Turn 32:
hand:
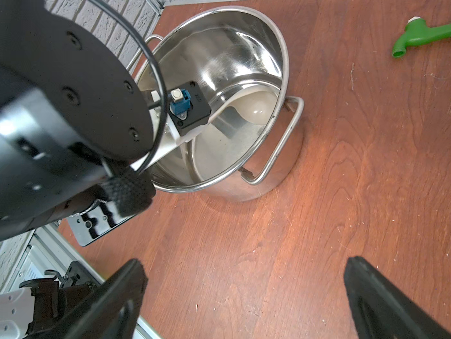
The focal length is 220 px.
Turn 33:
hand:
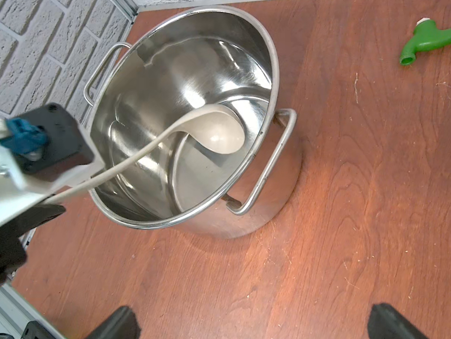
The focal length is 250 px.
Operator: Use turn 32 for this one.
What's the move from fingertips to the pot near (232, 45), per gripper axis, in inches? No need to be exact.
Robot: Move 1 inch left, 3 inches up and 15 inches forward.
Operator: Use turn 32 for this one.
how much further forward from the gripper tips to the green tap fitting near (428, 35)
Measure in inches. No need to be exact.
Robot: Approximately 13 inches.
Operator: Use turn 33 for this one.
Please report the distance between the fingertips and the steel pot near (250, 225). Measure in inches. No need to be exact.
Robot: Around 10 inches, I'd say.
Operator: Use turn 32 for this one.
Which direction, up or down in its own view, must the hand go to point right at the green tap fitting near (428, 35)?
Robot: Up in the wrist-cam view.
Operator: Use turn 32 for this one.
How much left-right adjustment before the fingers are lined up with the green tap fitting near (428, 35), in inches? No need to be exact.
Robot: Approximately 11 inches right.
